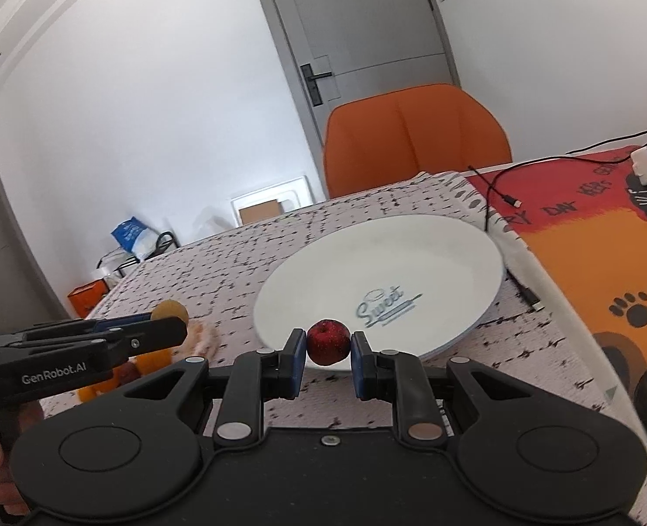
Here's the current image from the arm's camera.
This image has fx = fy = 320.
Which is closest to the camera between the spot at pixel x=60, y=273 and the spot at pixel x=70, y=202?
The spot at pixel x=70, y=202.
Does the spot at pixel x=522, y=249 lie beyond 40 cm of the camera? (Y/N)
N.
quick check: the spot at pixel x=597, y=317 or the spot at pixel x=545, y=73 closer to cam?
The spot at pixel x=597, y=317.
